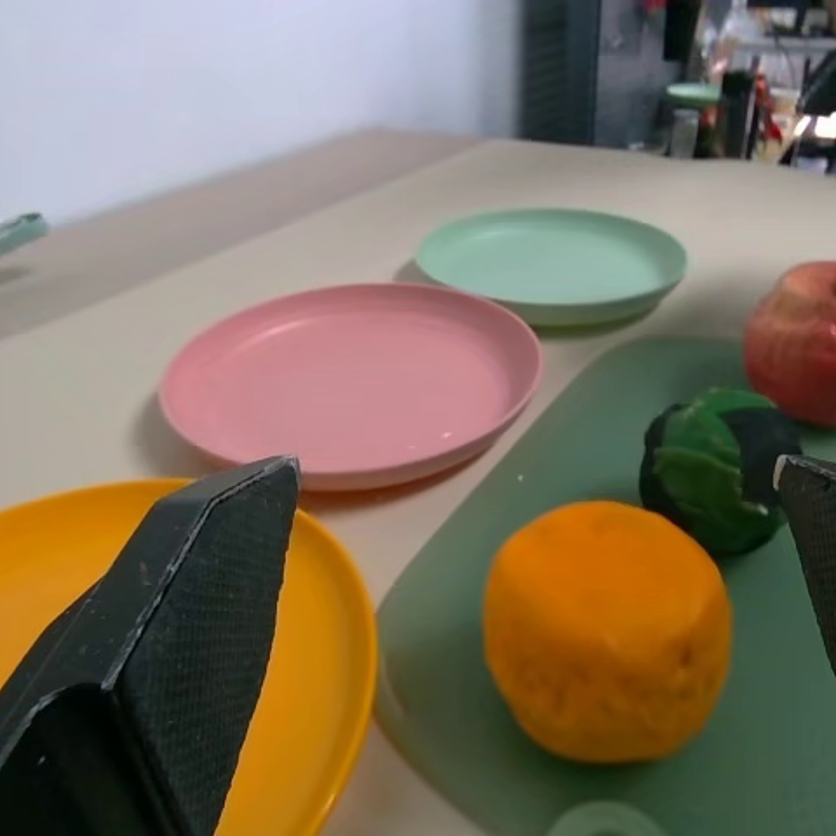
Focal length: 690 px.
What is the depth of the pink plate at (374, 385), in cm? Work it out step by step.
True size ≈ 18.4 cm
Edge pixels: (161, 402), (538, 373)
Apparent size = √((538 - 161)² + (402 - 373)²) = 378 px
Depth = focal length · true size / apparent size = 690 · 18.4 / 378 = 33.6 cm
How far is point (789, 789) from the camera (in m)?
0.183
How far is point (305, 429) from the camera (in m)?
0.332
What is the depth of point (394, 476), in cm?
28.8
